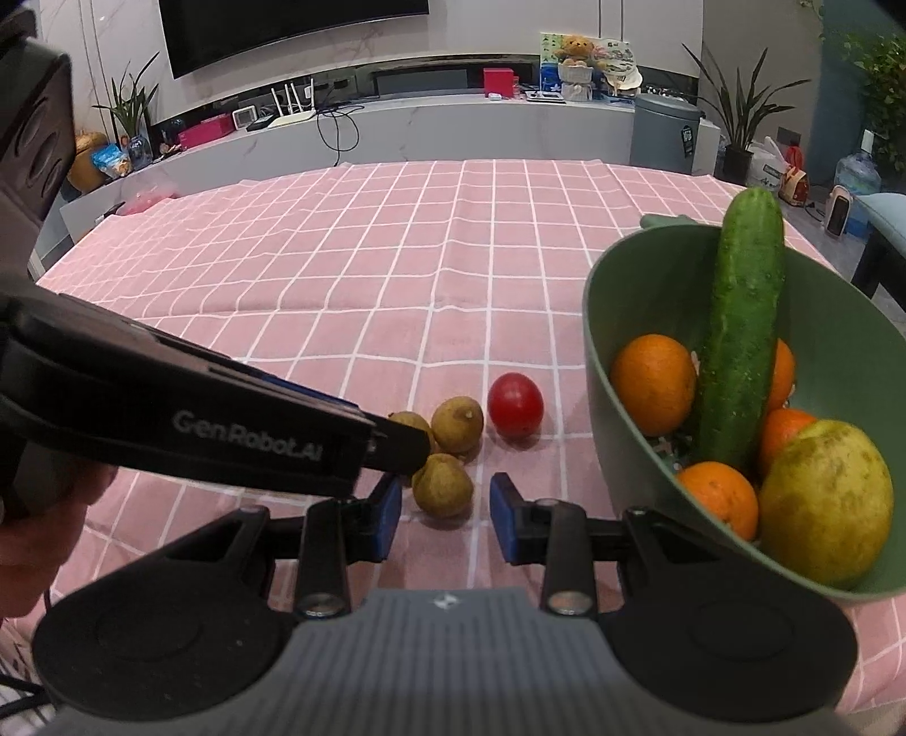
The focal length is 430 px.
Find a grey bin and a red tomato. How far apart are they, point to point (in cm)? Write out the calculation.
Grey bin: at (663, 133), depth ≈ 114.5 cm
Red tomato: at (516, 405), depth ≈ 18.8 cm
Difference in the image plane ≈ 111.7 cm
Depth difference = 114.5 - 18.8 = 95.7 cm
Distance = √(difference in the image plane² + depth difference²) = √(111.7² + 95.7²) = 147.1 cm
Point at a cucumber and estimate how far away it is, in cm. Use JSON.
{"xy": [742, 334], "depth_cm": 14.9}
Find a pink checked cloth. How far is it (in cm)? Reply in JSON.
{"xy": [397, 255], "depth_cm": 33.1}
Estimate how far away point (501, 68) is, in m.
1.394
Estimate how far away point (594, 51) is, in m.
1.274
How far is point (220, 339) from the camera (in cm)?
27.1
